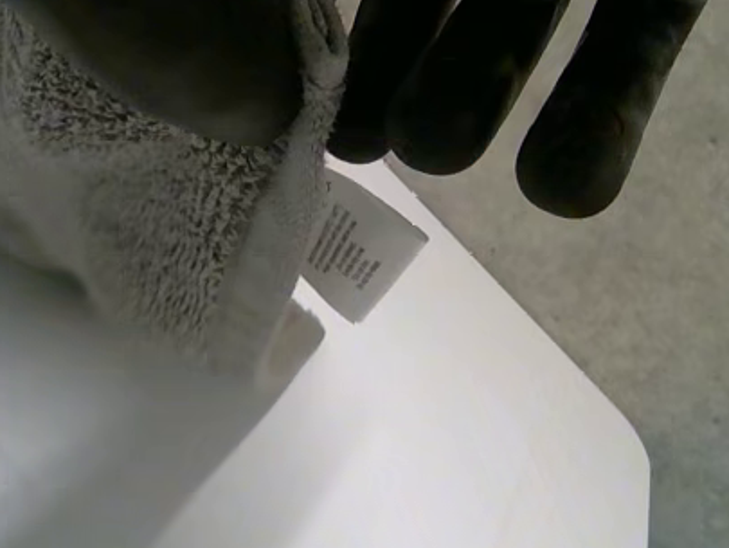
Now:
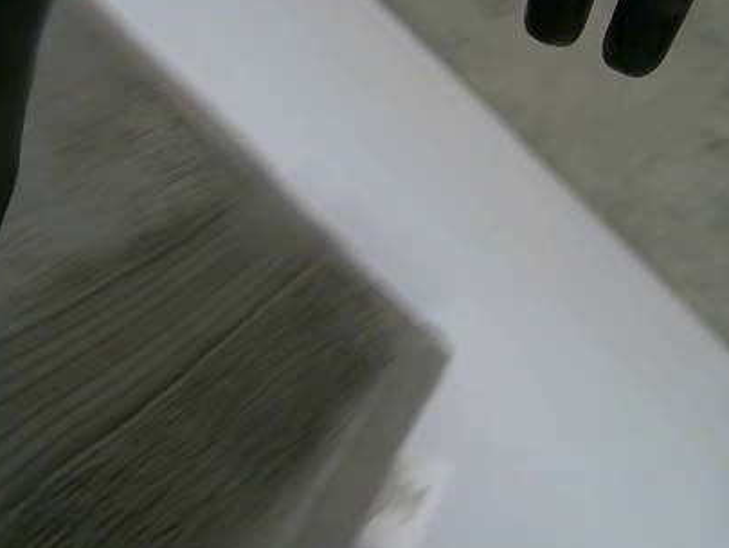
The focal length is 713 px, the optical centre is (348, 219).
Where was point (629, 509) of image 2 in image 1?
[452, 455]
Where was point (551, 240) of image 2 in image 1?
[430, 273]
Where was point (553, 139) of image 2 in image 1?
[445, 197]
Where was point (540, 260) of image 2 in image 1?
[417, 286]
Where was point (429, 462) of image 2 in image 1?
[301, 402]
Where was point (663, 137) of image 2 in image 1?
[526, 198]
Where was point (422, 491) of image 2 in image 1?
[293, 417]
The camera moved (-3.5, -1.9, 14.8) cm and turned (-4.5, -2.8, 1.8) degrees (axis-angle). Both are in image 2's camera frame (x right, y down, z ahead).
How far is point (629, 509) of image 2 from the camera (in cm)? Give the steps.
Match in image 1: (452, 455)
Lens distortion: small
With the camera's turn undone = (452, 455) rotated by (4.5, 2.8, -1.8) degrees = (492, 392)
Shift in x = 492 − 629 = -137 px
Pixels from centre = 492 − 348 = 144 px
Depth = (focal length × move right − pixels from centre × move ahead) ÷ shift = (713 × (-3.5) − 144 × 14.8) ÷ (-137) = (-2495.5 − 2131.2) ÷ (-137) = -4626.7 ÷ (-137) = 33.8 cm
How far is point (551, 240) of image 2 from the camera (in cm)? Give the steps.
Match in image 1: (430, 273)
Lens distortion: small
With the camera's turn undone = (430, 273) rotated by (4.5, 2.8, -1.8) degrees = (466, 214)
Shift in x = 466 − 551 = -85 px
Pixels from centre = 466 − 348 = 118 px
Depth = (focal length × move right − pixels from centre × move ahead) ÷ shift = (713 × (-3.5) − 118 × 14.8) ÷ (-85) = (-2495.5 − 1746.4) ÷ (-85) = -4241.9 ÷ (-85) = 49.9 cm
